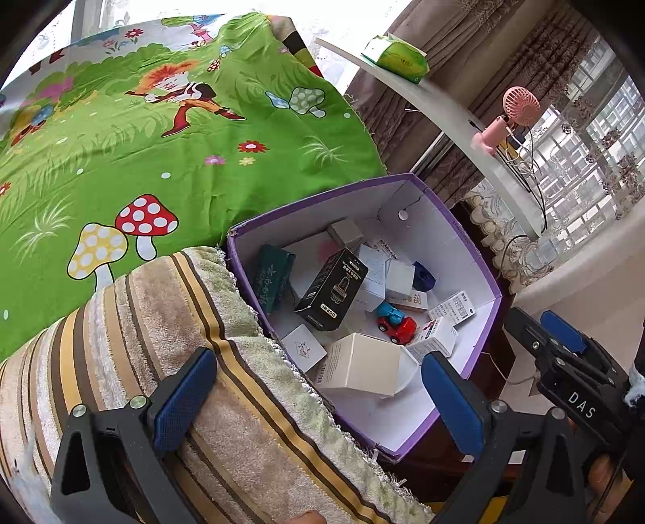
Give the depth of the striped towel at [161, 323] relative to the camera. Tell me briefly.

The depth of the striped towel at [161, 323] is 10.0 centimetres.

Depth reading at the green cartoon sheet at [141, 141]? Tell me briefly.

The range from the camera to the green cartoon sheet at [141, 141] is 20.8 centimetres.

the depth at the beige box at [361, 369]? Tell me briefly.

Seen from the camera, the beige box at [361, 369] lies at a depth of 19.9 centimetres.

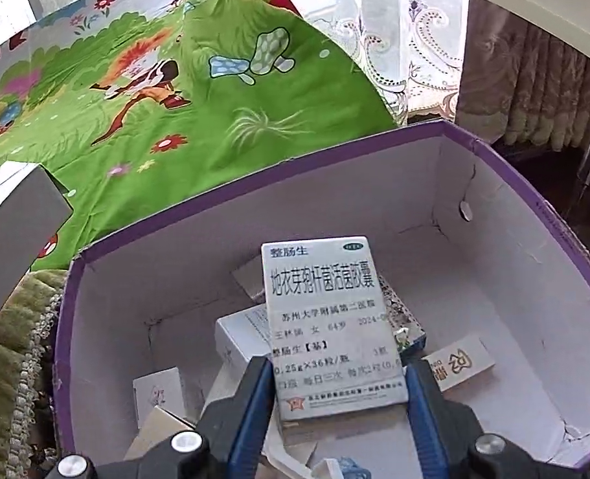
Give the depth of the purple bin at [581, 275] relative to the camera. Tell me briefly.

The depth of the purple bin at [581, 275] is 18.4 centimetres.

Depth reading at the medicine box at [328, 329]? Tell me briefly.

The range from the camera to the medicine box at [328, 329] is 12.5 centimetres.

the depth at point [157, 375]? Tell me briefly.

Seen from the camera, point [157, 375] lies at a depth of 26.8 centimetres.

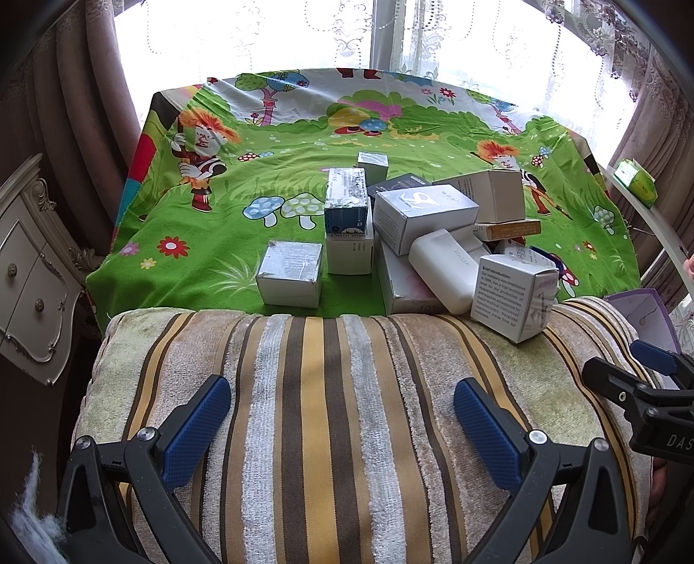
Give the depth of the small grey box at [289, 278] relative to the camera. Tell me briefly.

The depth of the small grey box at [289, 278] is 18.7 centimetres.

Depth reading at point [441, 357]? Tell me briefly.

The range from the camera to point [441, 357] is 12.3 centimetres.

the depth at point [254, 377]? Tell me briefly.

Seen from the camera, point [254, 377] lies at a depth of 11.2 centimetres.

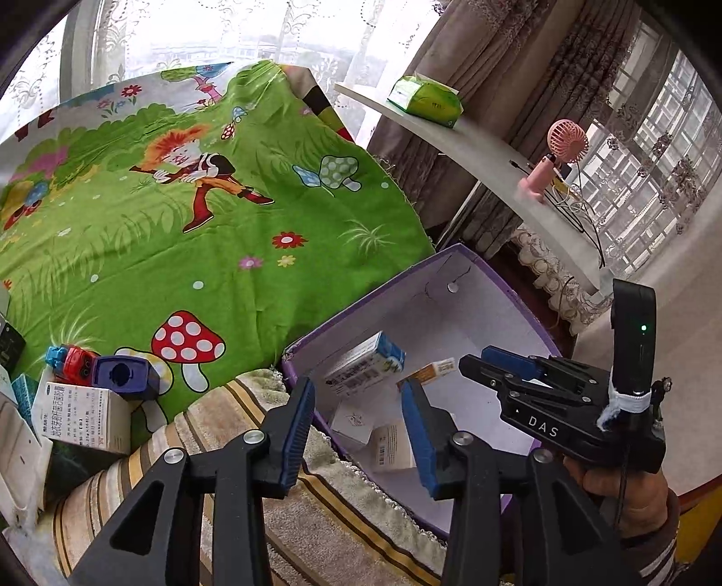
Give the depth of point [374, 395] relative to the camera. Tell me briefly.

The depth of point [374, 395] is 31.0 centimetres.

Depth reading at the cloth-covered table at [180, 252]? Tell me briefly.

The range from the camera to the cloth-covered table at [180, 252] is 23.4 centimetres.

the depth at point [151, 157]? Tell me briefly.

Seen from the camera, point [151, 157] lies at a depth of 29.5 centimetres.

